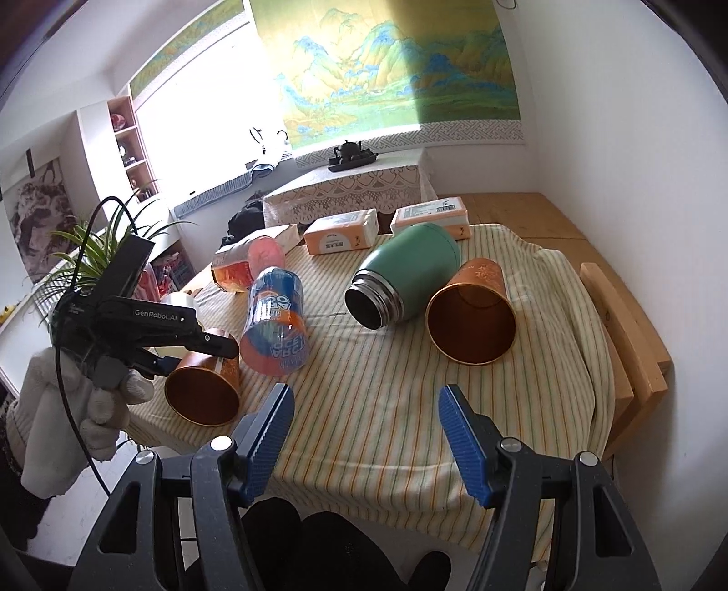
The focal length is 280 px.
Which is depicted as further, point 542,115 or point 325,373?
point 542,115

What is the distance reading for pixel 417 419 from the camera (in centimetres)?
20.0

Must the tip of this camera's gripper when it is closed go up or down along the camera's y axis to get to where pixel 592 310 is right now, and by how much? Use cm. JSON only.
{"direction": "up", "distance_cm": 4.2}

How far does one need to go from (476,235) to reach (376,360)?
0.884ft

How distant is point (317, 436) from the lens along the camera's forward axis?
207mm

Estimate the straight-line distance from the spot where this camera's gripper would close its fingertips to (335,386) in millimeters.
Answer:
122

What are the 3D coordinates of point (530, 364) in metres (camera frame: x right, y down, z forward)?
(0.137, 0.041, 0.202)

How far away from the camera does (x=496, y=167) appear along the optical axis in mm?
1417

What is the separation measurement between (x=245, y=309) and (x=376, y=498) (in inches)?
12.87

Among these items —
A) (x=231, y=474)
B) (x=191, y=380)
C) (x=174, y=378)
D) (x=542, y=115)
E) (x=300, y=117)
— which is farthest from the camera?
(x=300, y=117)

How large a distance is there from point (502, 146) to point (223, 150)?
255.6 cm

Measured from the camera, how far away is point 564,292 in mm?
279

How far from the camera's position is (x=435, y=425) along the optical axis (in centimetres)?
19.2

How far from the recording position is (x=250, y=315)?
254 millimetres

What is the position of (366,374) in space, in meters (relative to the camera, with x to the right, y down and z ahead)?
(0.001, 0.053, 0.249)

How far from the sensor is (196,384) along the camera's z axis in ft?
0.777

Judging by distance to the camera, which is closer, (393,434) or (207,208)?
(393,434)

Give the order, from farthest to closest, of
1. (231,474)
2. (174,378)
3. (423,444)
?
(174,378)
(423,444)
(231,474)

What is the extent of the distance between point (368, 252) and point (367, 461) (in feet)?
1.092

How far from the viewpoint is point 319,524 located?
0.404 meters

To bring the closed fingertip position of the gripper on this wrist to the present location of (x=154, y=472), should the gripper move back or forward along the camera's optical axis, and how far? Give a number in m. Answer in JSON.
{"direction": "back", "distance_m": 0.076}

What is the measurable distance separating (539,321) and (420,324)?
12.2 centimetres

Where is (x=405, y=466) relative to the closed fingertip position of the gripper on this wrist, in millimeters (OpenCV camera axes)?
(26, 68, 44)

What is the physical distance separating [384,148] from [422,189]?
766mm

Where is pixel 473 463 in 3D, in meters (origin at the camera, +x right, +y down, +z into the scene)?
(0.033, 0.045, 0.072)

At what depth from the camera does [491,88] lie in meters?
1.092

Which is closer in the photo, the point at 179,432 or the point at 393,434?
the point at 393,434
